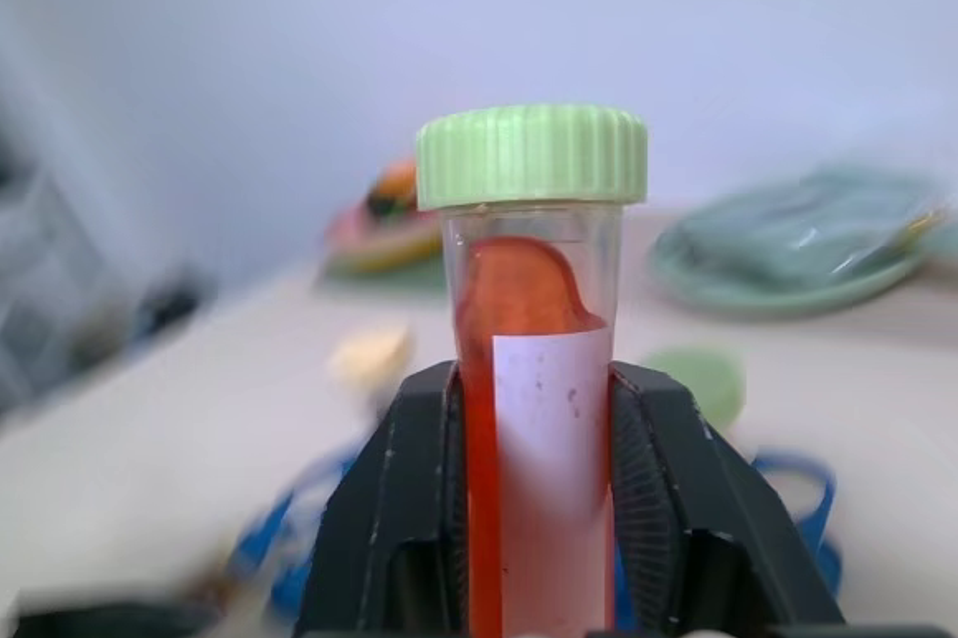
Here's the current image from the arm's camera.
Give me the width of the green cap at (509, 154), please. Give it in centimeters. A rough figure will do.
1 cm

What's the end-to-end length of the green cap at (509, 154), in centimeters? A rough figure will do.
3 cm

Give me the range from the camera to the green cap at (509, 154). Give it in centimeters. A rough figure will do.
8 cm

